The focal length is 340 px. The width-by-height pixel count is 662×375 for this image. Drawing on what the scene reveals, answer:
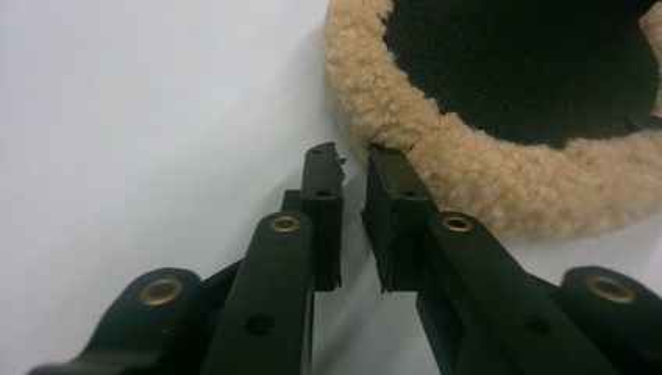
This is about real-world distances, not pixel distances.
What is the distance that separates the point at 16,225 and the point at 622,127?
0.19 meters

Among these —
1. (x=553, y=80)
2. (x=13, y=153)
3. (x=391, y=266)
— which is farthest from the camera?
(x=13, y=153)

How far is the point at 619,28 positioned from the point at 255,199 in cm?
13.9

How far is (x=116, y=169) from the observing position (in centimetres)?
11.8

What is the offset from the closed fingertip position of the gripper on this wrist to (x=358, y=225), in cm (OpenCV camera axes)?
(0.4, 1.7, 0.1)

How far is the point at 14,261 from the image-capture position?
10.2 cm

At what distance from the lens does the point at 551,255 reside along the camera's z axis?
0.345ft

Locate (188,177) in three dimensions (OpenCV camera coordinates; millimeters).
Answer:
(-50, -4, 117)

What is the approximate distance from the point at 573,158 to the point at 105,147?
0.15m

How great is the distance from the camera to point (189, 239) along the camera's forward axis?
10.7 cm

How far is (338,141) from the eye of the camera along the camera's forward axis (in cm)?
12.5

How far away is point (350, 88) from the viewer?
9.7 cm

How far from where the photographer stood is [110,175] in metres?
0.12

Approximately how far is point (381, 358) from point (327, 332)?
0.65 inches

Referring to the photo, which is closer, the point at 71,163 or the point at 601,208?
the point at 601,208

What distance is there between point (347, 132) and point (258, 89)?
0.05 meters

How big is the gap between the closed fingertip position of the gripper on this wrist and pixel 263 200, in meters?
0.03

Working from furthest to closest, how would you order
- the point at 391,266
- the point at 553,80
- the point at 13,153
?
1. the point at 13,153
2. the point at 553,80
3. the point at 391,266

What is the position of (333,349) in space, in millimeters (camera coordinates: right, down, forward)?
(1, 45, 94)

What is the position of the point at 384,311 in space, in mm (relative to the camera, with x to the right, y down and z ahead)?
(16, 36, 99)

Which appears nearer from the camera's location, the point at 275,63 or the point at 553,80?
the point at 553,80

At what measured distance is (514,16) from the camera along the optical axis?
117mm

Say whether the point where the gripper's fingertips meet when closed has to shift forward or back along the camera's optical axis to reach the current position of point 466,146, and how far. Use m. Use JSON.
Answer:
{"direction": "back", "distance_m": 0.019}

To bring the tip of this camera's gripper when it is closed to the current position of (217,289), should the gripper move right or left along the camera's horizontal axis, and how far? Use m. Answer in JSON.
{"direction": "left", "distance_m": 0.027}

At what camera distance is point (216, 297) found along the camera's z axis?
6.5cm
